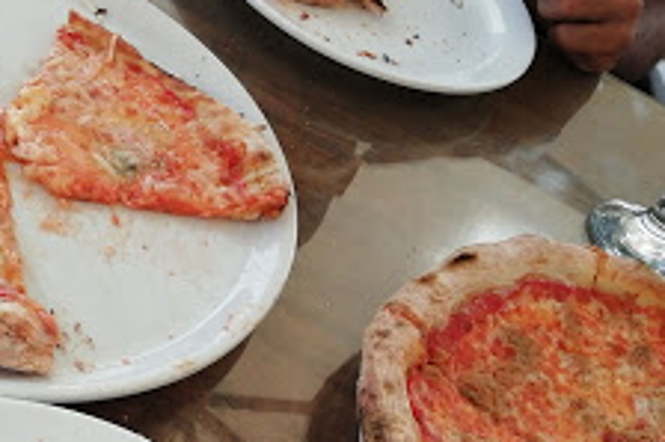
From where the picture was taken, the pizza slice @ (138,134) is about 31.2 in away.
